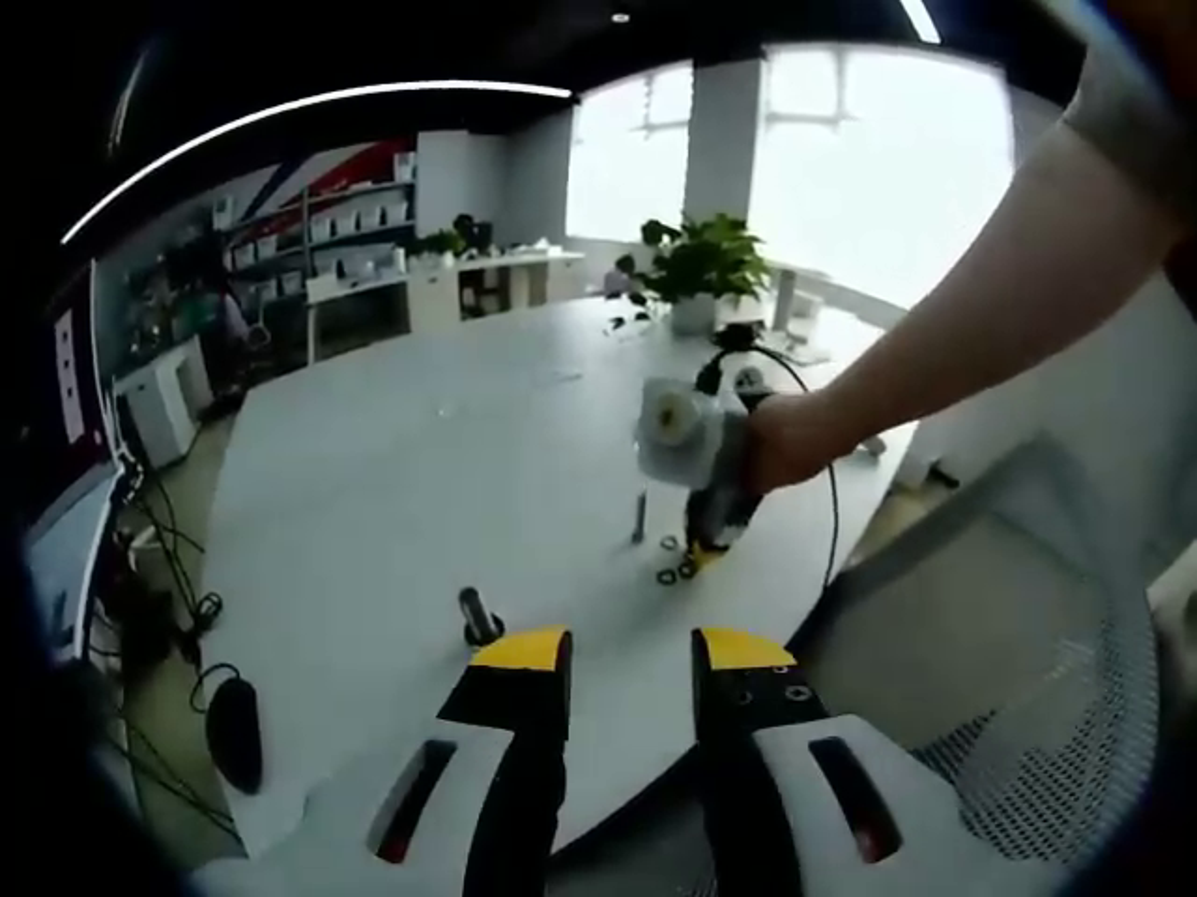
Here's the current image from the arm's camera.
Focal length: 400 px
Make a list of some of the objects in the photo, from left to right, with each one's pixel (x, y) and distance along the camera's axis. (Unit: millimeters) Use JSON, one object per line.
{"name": "green potted plant", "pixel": [444, 245], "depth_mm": 2813}
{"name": "metal cylinder", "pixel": [481, 626], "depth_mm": 266}
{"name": "green potted plant", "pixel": [696, 264], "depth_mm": 934}

